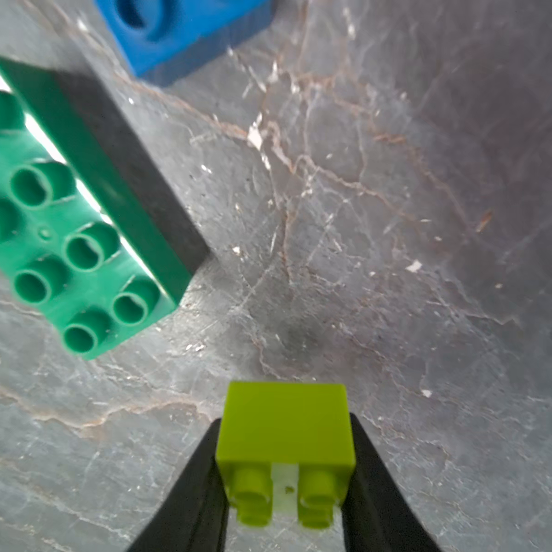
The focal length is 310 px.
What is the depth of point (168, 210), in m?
0.093
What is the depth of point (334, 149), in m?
0.089
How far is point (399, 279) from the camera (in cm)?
10.5
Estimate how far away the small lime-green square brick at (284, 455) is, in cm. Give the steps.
Physical size ≈ 3.4 cm
Endpoints: (215, 453), (354, 457)
Size in the image = √((354 - 215)² + (457 - 453)²) = 139 px
Distance = focal length · physical size / size in the image = 310 · 3.4 / 139 = 7.6 cm
